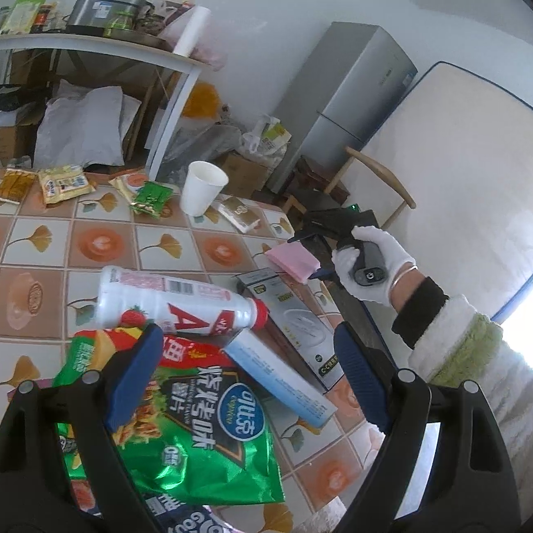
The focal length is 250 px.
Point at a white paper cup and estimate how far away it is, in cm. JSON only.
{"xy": [203, 189], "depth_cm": 40.6}
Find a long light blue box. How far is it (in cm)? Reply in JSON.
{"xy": [281, 381], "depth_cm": 22.0}
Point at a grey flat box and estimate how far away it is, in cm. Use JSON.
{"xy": [289, 320], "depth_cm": 33.9}
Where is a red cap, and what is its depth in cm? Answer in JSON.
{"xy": [260, 313], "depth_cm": 30.2}
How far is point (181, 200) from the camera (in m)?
0.441
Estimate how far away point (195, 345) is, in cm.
23.3
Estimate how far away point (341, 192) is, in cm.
142.2
